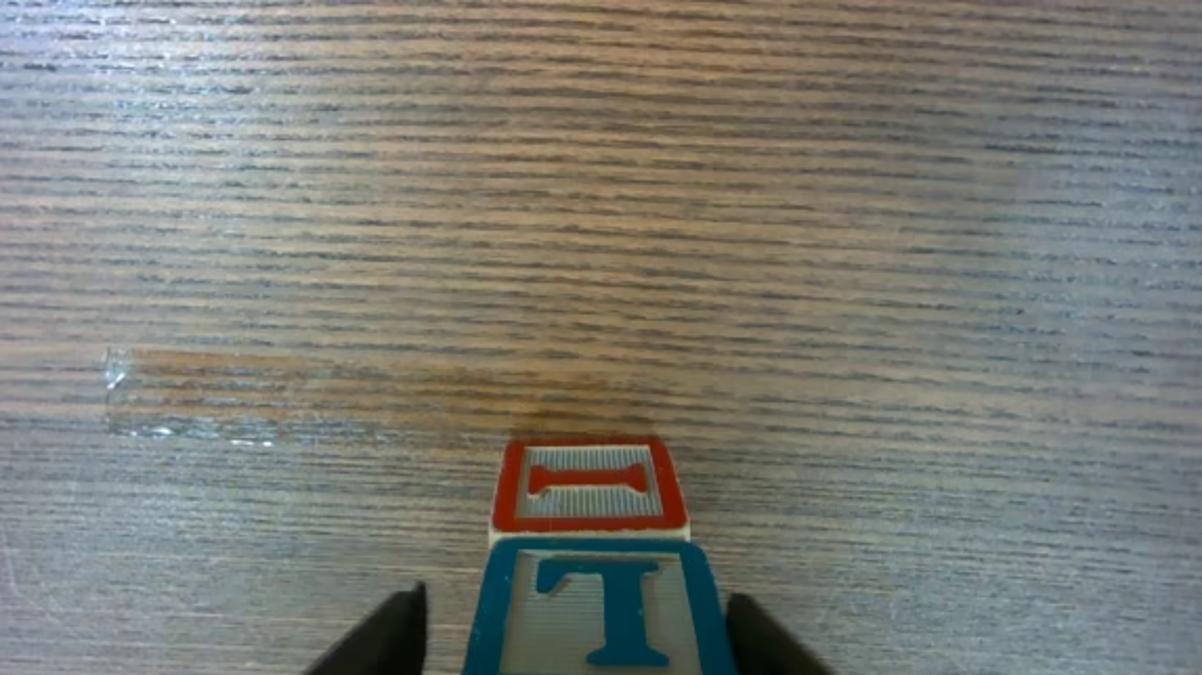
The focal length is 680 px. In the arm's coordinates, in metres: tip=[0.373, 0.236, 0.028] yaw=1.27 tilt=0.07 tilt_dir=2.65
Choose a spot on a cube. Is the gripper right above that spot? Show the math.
Cube: at (586, 489)
Going straight down, the gripper lands at: (570, 485)
Offset right in the image ~ 0.002 m
Offset up in the image ~ 0.010 m
Image right, in the arm's axes = (cos(yaw), sin(yaw)) = (cos(1.27), sin(1.27)) = (0.296, 0.955)
Image up, in the arm's axes = (-sin(yaw), cos(yaw)) = (-0.955, 0.296)
Move = offset right * image right + offset up * image up = 0.002 * (0.296, 0.955) + 0.010 * (-0.955, 0.296) = (-0.009, 0.005) m
Target = tip + move = (0.373, 0.236) + (-0.009, 0.005) = (0.364, 0.241) m
Distance to move = sqrt((-0.009)**2 + 0.005**2) = 0.010 m
Lined up (within 0.02 m)? 0.010 < 0.02, so yes
